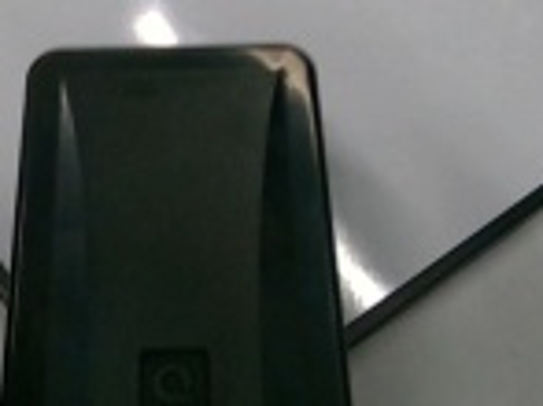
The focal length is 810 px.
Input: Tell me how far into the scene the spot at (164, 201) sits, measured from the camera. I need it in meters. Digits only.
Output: 0.123
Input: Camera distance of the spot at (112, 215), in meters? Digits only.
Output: 0.122
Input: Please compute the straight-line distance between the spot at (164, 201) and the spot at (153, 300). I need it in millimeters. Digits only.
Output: 16
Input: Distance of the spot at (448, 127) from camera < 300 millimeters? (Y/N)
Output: Y.
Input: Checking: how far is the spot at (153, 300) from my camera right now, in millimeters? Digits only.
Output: 117
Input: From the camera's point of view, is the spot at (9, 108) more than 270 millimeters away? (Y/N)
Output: N.
